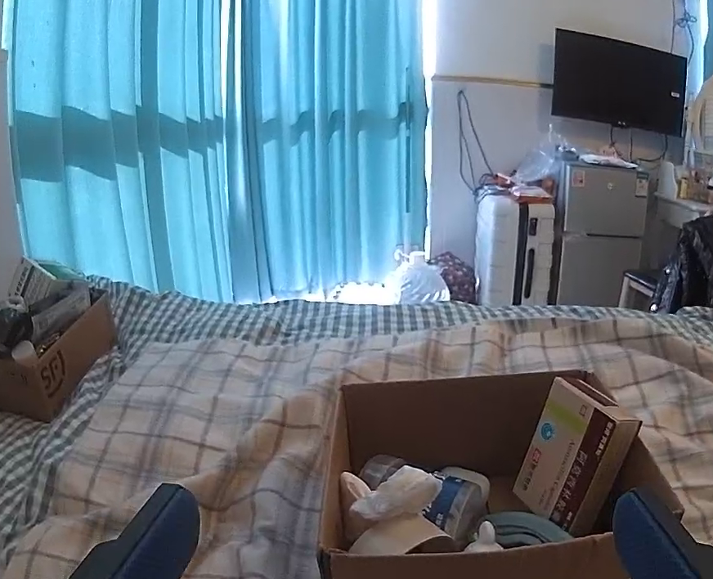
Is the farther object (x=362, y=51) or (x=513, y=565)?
(x=362, y=51)

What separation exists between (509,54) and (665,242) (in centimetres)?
116.7

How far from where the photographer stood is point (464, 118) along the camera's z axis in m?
2.251

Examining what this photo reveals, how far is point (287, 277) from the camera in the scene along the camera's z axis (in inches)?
103.33

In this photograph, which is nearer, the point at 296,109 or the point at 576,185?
the point at 576,185

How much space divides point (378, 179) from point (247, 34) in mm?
995

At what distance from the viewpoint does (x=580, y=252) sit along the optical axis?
1.989 metres

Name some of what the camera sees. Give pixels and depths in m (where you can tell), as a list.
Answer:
- open cardboard box (474, 572): 0.231 m
- blue label (454, 494)
- paper cup (401, 535): 0.273 m
- teal curtains (221, 73): 2.085 m

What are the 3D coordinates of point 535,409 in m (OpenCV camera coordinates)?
(0.154, 0.102, 0.406)

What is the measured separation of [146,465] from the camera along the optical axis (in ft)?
1.414

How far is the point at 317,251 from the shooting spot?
2579mm

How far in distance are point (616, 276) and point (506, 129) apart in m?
0.858

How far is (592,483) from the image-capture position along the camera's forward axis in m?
0.298

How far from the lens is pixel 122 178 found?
130.3 cm

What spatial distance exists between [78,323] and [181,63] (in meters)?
1.351

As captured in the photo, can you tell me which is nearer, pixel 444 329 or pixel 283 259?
pixel 444 329

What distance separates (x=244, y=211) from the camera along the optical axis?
243.6 centimetres

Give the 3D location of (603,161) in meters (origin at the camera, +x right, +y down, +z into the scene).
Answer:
(1.031, -0.570, 1.911)
